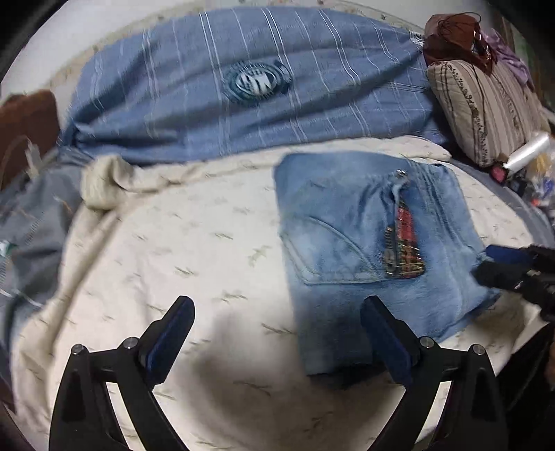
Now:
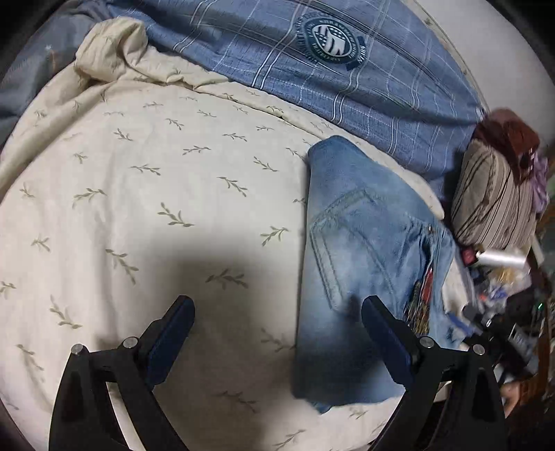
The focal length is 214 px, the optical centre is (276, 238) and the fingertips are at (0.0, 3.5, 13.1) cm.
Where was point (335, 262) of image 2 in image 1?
[298, 249]
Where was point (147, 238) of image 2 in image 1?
[170, 289]
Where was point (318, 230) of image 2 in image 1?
[283, 233]
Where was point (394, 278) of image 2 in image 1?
[356, 236]
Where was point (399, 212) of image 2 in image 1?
[351, 180]
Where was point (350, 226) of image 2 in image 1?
[302, 215]
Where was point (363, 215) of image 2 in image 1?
[312, 201]
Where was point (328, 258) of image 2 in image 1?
[293, 249]
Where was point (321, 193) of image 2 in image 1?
[283, 206]
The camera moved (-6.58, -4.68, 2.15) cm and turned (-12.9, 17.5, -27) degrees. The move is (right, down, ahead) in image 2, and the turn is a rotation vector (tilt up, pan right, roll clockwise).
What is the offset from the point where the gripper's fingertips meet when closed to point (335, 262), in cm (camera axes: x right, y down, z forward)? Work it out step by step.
Match in image 1: (298, 249)
Lens distortion: small
With the camera's turn undone = (298, 249) rotated by (12.9, -17.5, 27) degrees = (238, 195)
Parallax in x = 238 - 335 = -97 px
Pixels from centre = 238 - 276 = -38 px
Depth = (focal length * move right - pixels from centre * move ahead) / parallax = (214 * (-6.58) - (-38) * 2.15) / (-97) = (-1408.12 - (-81.7)) / (-97) = -1326.42 / (-97) = 13.7 cm
Right of the camera = (x - centre x) * depth / focal length = (335 - 276) * 13.7 / 214 = 3.8 cm
Down from the camera = (y - centre y) * depth / focal length = (262 - 238) * 13.7 / 214 = 1.5 cm
From the fingertips = (right, down, depth) - fingertips = (3.8, 1.5, 13.7) - (0.0, 3.5, 13.1) = (3.8, -2.0, 0.6) cm
Is that point where the fingertips would close? maybe
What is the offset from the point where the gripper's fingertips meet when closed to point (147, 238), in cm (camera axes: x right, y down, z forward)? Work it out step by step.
Match in image 1: (170, 289)
Lens distortion: too large to triangulate
Estimated depth ≈ 11.3 cm
Right of the camera ≈ -7.8 cm
Down from the camera ≈ 0.0 cm
From the fingertips = (right, down, depth) - fingertips = (-7.8, 0.0, 11.3) - (0.0, 3.5, 13.1) = (-7.8, -3.5, -1.8) cm
Is that point where the fingertips would close? no
